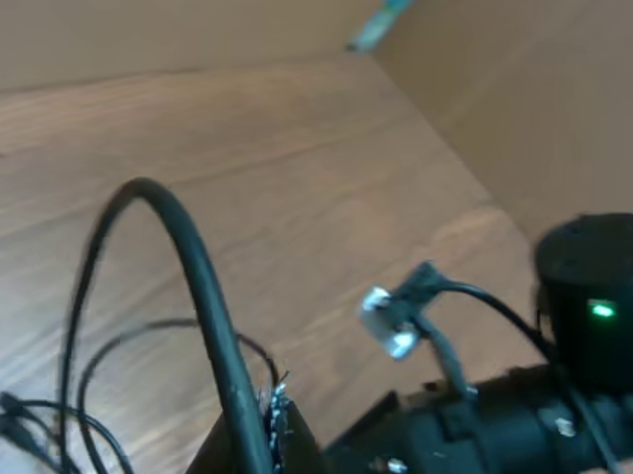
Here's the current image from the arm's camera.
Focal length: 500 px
<question>What's the camera depth reading for the cardboard wall at (601, 91)?
A) 37.6 cm
B) 79.5 cm
C) 168.4 cm
D) 356.4 cm</question>
<answer>B)</answer>
<question>Depth ordering question: the spot at pixel (251, 32) in front of the spot at pixel (408, 22) relative to the camera?
A) No
B) Yes</question>
<answer>B)</answer>
<question>How far back from the lens is the spot at pixel (184, 29)?
A) 60.0 cm
B) 96.3 cm</question>
<answer>A)</answer>
<question>which is deeper the spot at pixel (519, 310) or the spot at pixel (8, 216)
A) the spot at pixel (8, 216)
B) the spot at pixel (519, 310)</question>
<answer>B)</answer>
<question>Check if the spot at pixel (168, 255) is closer to camera than the spot at pixel (187, 409).
A) No
B) Yes</question>
<answer>A)</answer>
<question>How far is the cardboard wall at (601, 91) located from the spot at pixel (408, 22)?
A) 6.6 cm
B) 34.8 cm
C) 20.0 cm
D) 11.5 cm</question>
<answer>B)</answer>
<question>In three-dimensional space, how far apart are the spot at pixel (168, 255) and the spot at pixel (8, 216)?
A) 15.3 cm
B) 3.5 cm
C) 5.7 cm
D) 9.3 cm</question>
<answer>A)</answer>
<question>What distance separates the spot at pixel (187, 409) from the spot at pixel (251, 32)?
A) 52.0 cm
B) 29.1 cm</question>
<answer>A)</answer>
